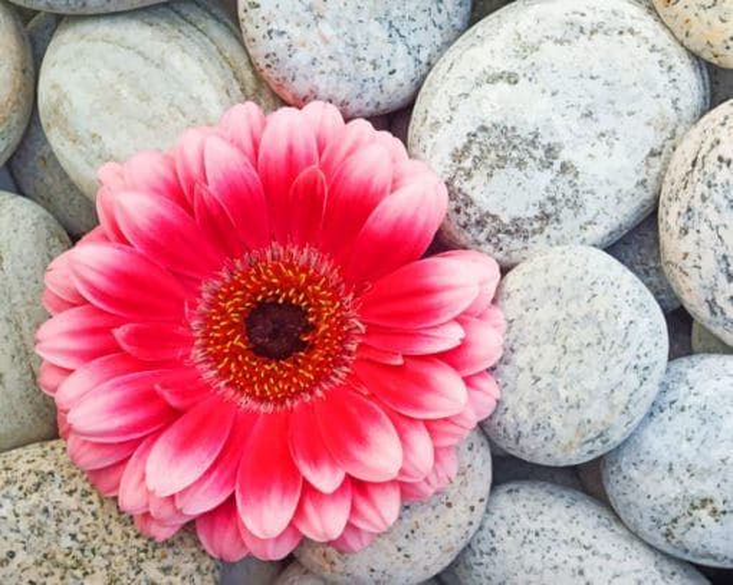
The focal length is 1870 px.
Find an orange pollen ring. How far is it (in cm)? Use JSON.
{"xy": [276, 328], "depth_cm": 40.7}
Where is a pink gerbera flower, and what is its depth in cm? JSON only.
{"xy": [270, 335], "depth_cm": 40.6}
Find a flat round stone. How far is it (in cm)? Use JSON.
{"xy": [574, 355], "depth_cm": 40.1}
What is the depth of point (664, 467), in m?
0.410
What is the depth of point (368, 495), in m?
0.385
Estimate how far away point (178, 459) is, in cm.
38.8
